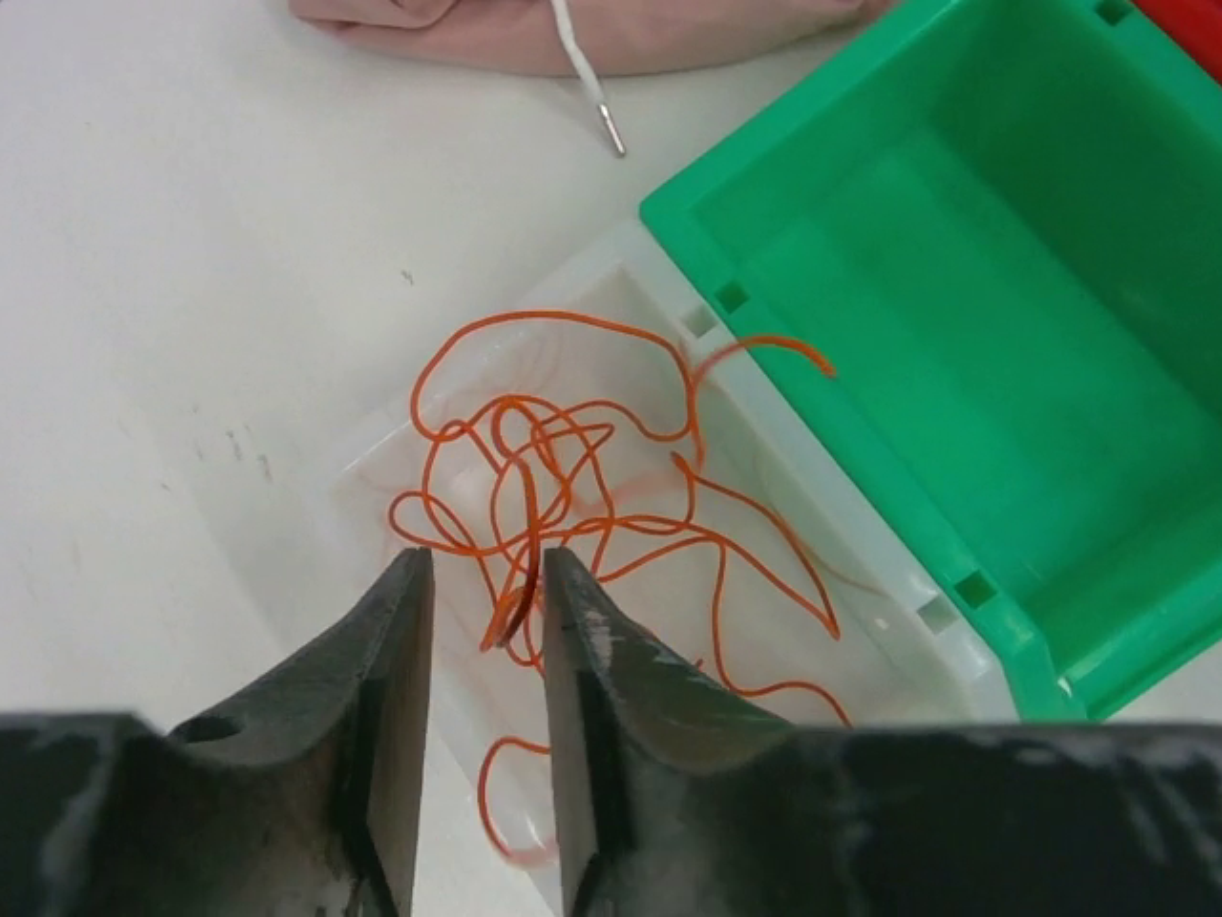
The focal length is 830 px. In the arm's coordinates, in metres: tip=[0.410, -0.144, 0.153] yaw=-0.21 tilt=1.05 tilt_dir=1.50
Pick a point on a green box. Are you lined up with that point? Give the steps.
Green box: pixel (993, 214)
Going straight down, the gripper lands at: (588, 575)
Offset right in the image: about 0.136 m
Offset up in the image: about 0.114 m
Image right, in the arm's axes = (cos(yaw), sin(yaw)) = (cos(-0.21), sin(-0.21)) = (0.978, -0.208)
Image up, in the arm's axes = (-sin(yaw), cos(yaw)) = (0.208, 0.978)
Move = offset right * image right + offset up * image up = 0.136 * (0.978, -0.208) + 0.114 * (0.208, 0.978) = (0.157, 0.083) m
Goal = tip + move = (0.410, -0.144) + (0.157, 0.083) = (0.567, -0.061) m
Distance to move = sqrt(0.157^2 + 0.083^2) = 0.178 m
Lined up (within 0.02 m)? 0.178 >= 0.02, so no
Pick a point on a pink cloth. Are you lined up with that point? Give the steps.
Pink cloth: pixel (510, 42)
Going straight down, the gripper lands at: (588, 575)
Offset right in the image: about -0.020 m
Offset up in the image: about 0.188 m
Image right, in the arm's axes = (cos(yaw), sin(yaw)) = (cos(-0.21), sin(-0.21)) = (0.978, -0.208)
Image up, in the arm's axes = (-sin(yaw), cos(yaw)) = (0.208, 0.978)
Move = offset right * image right + offset up * image up = -0.020 * (0.978, -0.208) + 0.188 * (0.208, 0.978) = (0.020, 0.188) m
Goal = tip + move = (0.410, -0.144) + (0.020, 0.188) = (0.430, 0.044) m
Distance to move = sqrt(0.020^2 + 0.188^2) = 0.189 m
Lined up (within 0.02 m)? 0.189 >= 0.02, so no
